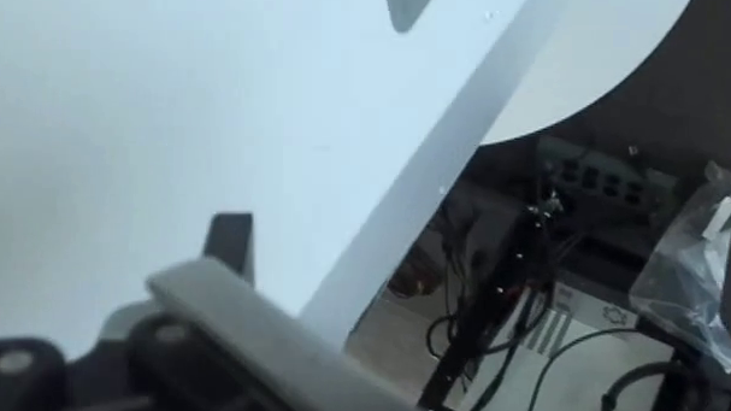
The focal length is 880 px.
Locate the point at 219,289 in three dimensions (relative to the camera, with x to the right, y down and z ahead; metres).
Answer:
(-0.020, 0.012, 0.123)

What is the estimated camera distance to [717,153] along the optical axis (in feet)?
7.107

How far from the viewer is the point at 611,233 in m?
2.359

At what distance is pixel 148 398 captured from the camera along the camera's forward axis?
0.109m

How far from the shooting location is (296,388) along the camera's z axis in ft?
0.307

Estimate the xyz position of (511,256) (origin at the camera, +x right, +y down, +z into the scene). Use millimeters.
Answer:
(381, 129, 2367)

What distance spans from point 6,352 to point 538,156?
2.323 m

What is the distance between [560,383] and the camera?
212.2 centimetres

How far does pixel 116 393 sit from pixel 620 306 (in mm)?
2257

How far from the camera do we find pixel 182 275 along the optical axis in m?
0.125

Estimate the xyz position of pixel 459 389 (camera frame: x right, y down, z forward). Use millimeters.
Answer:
(218, 429, 2140)

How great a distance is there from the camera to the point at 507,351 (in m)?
2.187

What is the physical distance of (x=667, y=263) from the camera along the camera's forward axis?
2.236 meters

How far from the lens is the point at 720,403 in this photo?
2.131m
